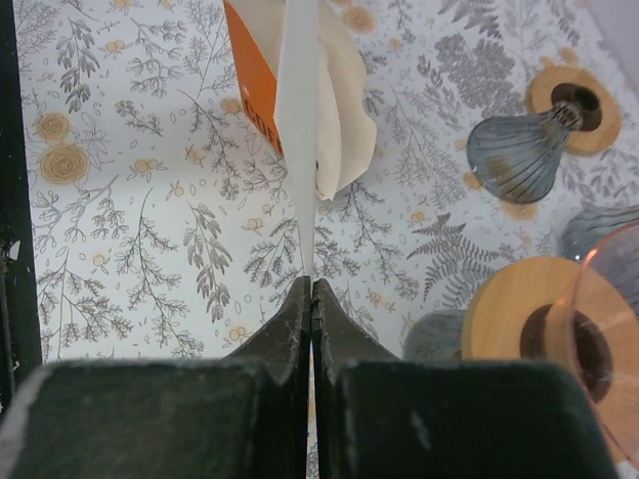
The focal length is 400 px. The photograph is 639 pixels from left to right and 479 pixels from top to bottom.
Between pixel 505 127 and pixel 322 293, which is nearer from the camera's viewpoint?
pixel 322 293

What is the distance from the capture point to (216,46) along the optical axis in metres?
0.424

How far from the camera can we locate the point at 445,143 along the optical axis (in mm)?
440

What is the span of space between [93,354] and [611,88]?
66.0 centimetres

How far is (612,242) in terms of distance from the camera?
18.1 centimetres

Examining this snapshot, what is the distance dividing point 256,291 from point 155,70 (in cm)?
24.8

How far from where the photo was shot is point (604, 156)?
0.480 meters

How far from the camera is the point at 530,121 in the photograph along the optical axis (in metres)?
0.413

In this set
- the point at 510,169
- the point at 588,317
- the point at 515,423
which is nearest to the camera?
the point at 515,423

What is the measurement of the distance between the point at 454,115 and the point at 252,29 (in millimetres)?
269

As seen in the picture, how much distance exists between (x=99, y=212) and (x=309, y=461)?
1.077 feet

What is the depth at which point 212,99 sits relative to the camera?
40.3 centimetres

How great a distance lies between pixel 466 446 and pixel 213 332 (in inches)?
12.84

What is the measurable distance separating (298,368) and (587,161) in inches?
20.66

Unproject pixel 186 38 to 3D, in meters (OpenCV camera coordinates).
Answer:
(-0.140, -0.212, 0.420)

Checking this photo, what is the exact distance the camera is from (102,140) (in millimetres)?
368

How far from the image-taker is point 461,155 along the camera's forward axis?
43.9cm

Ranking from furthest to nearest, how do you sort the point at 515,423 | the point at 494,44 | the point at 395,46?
the point at 494,44 > the point at 395,46 > the point at 515,423

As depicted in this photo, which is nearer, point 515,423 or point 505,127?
point 515,423

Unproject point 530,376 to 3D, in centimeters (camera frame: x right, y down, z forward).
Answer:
(1.8, 1.1, 3.3)

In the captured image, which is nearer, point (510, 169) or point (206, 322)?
point (206, 322)

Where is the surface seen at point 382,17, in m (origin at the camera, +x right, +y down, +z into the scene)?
(0.076, -0.267, 0.481)

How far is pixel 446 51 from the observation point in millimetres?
484
